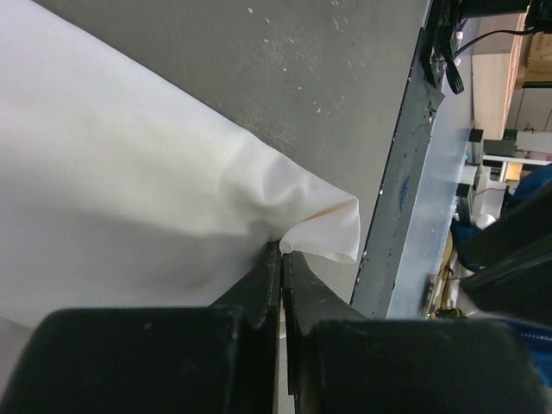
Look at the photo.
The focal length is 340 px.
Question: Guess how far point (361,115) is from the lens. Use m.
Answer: 0.22

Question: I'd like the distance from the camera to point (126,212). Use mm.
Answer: 90

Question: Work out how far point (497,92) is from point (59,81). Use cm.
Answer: 72

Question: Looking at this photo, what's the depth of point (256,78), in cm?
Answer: 12

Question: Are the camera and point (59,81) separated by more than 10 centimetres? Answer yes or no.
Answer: No.

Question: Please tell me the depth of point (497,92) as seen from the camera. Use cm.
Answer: 61

